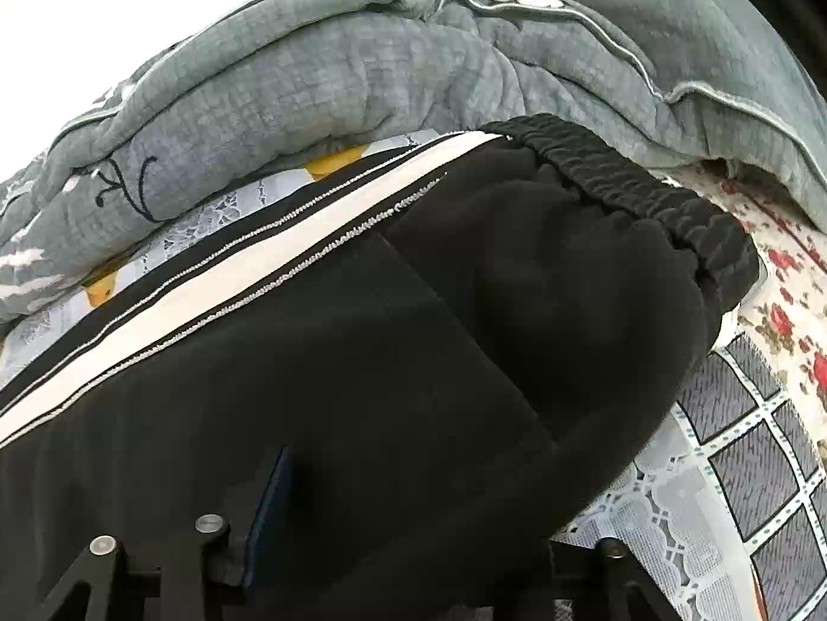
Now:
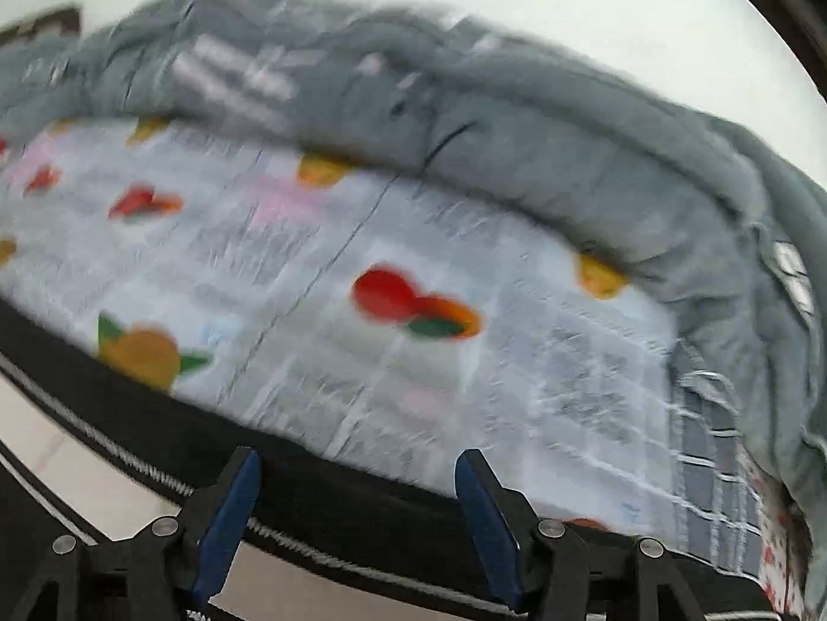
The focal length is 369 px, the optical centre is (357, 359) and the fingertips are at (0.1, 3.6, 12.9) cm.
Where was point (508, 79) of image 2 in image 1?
[142, 105]
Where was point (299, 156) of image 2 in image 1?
[84, 291]
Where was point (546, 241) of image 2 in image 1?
[276, 180]
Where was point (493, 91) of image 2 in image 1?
[143, 121]
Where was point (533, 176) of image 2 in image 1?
[215, 148]
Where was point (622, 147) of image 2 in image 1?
[252, 59]
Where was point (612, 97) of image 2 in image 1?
[213, 35]
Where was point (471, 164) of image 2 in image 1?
[174, 185]
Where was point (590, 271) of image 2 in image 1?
[329, 165]
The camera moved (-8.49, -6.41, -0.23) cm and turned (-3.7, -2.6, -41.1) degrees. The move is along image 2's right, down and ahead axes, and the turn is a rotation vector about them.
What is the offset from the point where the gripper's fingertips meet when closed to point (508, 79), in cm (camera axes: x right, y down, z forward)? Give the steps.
In image 1: (142, 105)
Lens distortion: too large to triangulate
Estimated depth ≈ 18.0 cm
Right of the camera ≈ 10.2 cm
Down from the camera ≈ -18.9 cm
From the fingertips = (right, down, depth) - fingertips = (10.2, -18.9, 18.0) - (0.1, 3.6, 12.9) = (10.1, -22.5, 5.1) cm
Would the fingertips close on that exact spot? no
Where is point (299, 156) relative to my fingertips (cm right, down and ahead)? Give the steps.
In image 1: (84, 291)
Lens distortion: too large to triangulate
Estimated depth ≈ 28.0 cm
Right of the camera ≈ -5.0 cm
Down from the camera ≈ -17.4 cm
From the fingertips = (right, down, depth) - fingertips = (-5.0, -17.4, 28.0) - (0.1, 3.6, 12.9) = (-5.1, -21.0, 15.1) cm
Would the fingertips close on that exact spot? no
